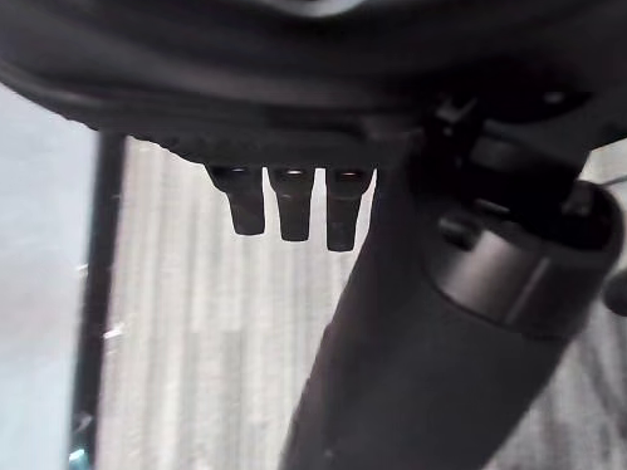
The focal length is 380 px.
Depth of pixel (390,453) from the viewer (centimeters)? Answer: 8.0 cm
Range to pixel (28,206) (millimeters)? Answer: 661 mm
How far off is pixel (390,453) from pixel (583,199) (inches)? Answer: 2.5 in
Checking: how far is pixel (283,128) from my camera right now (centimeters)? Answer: 6.2 cm
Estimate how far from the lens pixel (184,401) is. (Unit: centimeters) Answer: 66.5 cm
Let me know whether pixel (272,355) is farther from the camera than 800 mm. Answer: No
